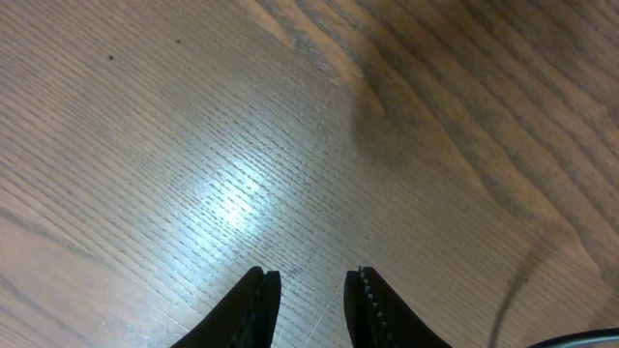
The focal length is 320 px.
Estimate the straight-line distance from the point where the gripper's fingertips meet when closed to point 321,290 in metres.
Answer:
0.113

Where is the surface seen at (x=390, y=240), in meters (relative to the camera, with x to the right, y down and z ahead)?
(0.047, 0.039, 0.188)

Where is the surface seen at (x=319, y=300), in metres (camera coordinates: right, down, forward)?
(0.005, 0.081, 0.203)

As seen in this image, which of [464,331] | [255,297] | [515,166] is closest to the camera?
[255,297]

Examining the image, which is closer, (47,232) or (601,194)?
(601,194)

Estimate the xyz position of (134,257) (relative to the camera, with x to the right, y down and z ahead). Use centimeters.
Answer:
(-11.6, 5.5, 20.5)

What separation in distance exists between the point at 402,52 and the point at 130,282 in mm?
223

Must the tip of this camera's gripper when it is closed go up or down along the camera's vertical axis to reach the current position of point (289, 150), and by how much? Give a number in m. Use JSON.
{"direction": "up", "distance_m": 0.047}

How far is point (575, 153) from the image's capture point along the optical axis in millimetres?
168

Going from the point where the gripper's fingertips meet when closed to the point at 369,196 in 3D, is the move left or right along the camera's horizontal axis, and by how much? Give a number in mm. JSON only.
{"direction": "right", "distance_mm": 34}

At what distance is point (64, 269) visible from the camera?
0.211 m

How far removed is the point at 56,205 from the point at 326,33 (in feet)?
0.648

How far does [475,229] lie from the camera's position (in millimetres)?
183

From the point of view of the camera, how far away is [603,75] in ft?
0.515

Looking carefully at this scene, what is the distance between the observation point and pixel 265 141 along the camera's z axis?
0.178 metres

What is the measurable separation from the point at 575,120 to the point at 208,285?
9.24 inches

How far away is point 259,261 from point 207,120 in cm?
9.2

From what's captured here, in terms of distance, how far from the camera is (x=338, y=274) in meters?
0.197

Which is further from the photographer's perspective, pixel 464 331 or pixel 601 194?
pixel 464 331

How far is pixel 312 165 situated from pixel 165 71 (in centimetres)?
9.6

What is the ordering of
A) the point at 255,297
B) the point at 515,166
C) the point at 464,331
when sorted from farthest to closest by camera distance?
the point at 464,331 → the point at 515,166 → the point at 255,297

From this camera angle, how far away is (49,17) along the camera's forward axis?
16.9 centimetres

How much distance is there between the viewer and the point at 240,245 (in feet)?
0.644

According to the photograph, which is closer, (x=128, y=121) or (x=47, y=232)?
(x=128, y=121)

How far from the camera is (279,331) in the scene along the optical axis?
21.2cm

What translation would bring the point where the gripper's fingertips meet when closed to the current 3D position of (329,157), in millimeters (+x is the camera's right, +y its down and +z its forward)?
(11, -44, 83)

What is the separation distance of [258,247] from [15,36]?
18.0 centimetres
